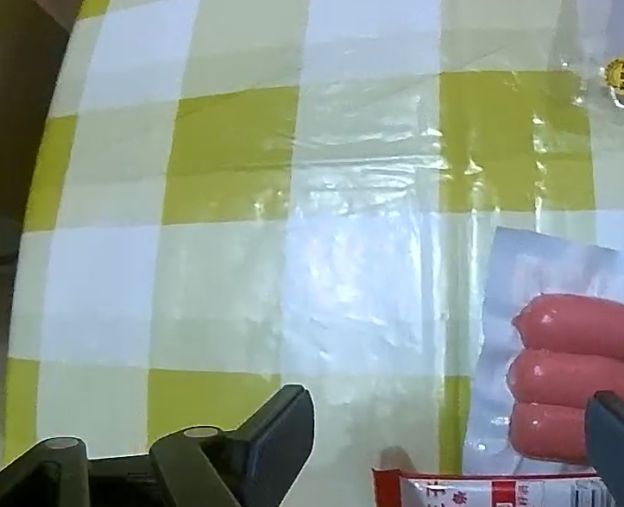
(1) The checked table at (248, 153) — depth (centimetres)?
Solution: 24.7 centimetres
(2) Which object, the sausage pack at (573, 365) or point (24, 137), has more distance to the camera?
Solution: point (24, 137)
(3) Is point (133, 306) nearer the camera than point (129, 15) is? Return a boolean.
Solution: true
